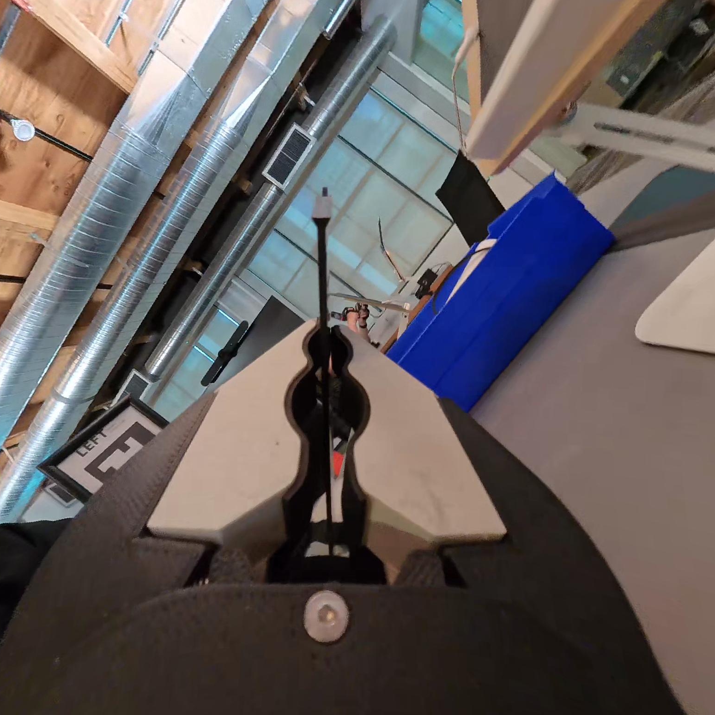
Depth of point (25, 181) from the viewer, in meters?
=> 2.532 metres
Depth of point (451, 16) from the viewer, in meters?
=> 4.585 metres
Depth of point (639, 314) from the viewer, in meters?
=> 0.304 metres
